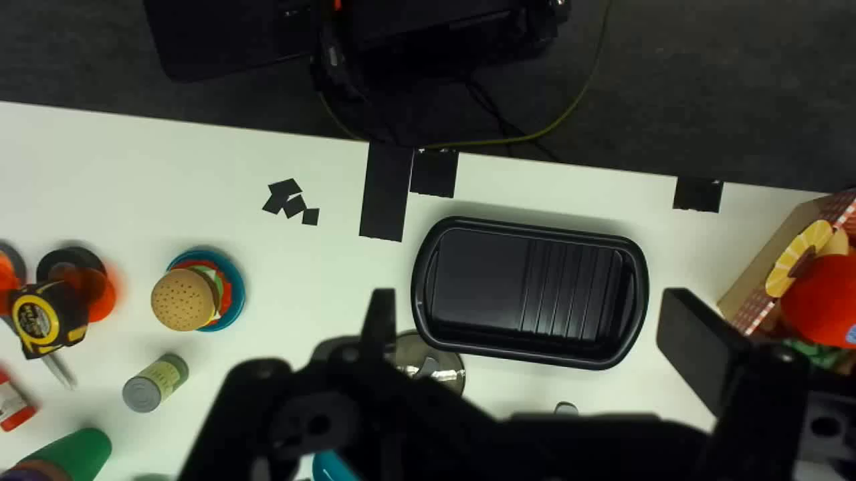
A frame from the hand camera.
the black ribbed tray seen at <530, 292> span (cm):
25.6
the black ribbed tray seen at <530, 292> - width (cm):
14.9
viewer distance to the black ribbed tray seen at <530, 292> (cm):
55.8
